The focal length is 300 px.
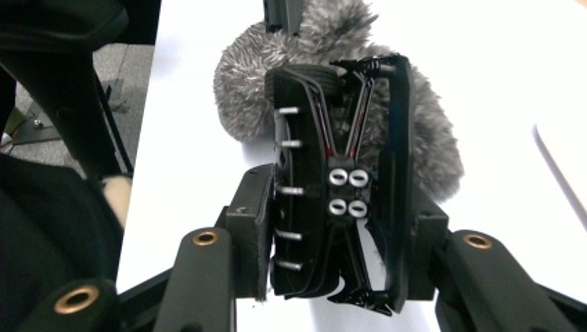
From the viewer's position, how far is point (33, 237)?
0.822 ft

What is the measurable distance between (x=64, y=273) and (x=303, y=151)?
26.8 cm

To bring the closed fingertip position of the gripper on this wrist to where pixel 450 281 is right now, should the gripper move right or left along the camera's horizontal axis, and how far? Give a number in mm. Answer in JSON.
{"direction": "right", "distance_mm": 24}

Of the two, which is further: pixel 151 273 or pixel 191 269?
pixel 151 273

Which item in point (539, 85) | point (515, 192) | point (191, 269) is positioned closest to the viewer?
point (191, 269)

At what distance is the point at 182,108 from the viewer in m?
0.265

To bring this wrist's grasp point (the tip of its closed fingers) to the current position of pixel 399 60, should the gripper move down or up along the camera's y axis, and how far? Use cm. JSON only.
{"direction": "up", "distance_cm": 3.2}

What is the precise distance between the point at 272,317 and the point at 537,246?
0.168 meters

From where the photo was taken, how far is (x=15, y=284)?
22.7 centimetres

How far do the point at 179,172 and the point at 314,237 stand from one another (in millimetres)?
170

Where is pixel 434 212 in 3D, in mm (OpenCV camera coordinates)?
(33, 11, 70)

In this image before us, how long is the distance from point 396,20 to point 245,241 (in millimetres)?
362

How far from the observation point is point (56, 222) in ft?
0.902

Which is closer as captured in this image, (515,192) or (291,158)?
(291,158)

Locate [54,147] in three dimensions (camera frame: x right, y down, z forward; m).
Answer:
(-0.890, -0.069, 1.115)

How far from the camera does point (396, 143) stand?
2.84 inches

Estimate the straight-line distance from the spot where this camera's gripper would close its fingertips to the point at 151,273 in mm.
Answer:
130

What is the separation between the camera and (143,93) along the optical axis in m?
1.298

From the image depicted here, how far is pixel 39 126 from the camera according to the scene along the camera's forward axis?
115.9 cm

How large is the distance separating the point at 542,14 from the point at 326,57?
403mm

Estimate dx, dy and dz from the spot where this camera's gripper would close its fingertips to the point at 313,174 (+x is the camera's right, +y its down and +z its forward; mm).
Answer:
(-3, -4, -31)

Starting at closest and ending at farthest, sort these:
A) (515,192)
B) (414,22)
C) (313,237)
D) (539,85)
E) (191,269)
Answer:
1. (191,269)
2. (313,237)
3. (515,192)
4. (539,85)
5. (414,22)

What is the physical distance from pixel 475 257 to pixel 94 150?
0.518 meters

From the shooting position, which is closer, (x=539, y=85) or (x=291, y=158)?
(x=291, y=158)

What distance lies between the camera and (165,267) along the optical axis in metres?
0.182

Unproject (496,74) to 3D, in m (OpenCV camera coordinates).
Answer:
(0.195, -0.088, 0.286)

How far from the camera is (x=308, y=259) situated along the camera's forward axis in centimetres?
8.3
